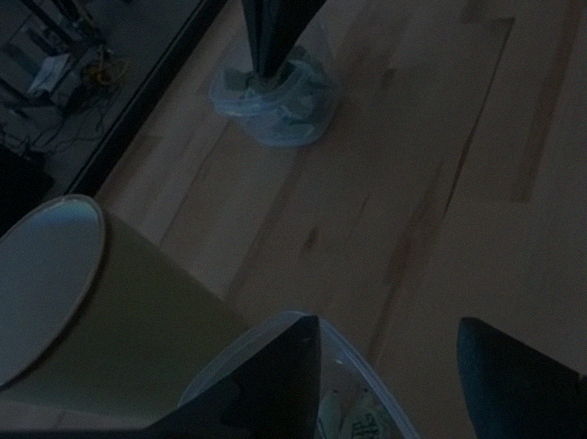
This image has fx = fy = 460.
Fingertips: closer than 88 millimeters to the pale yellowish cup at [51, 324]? no
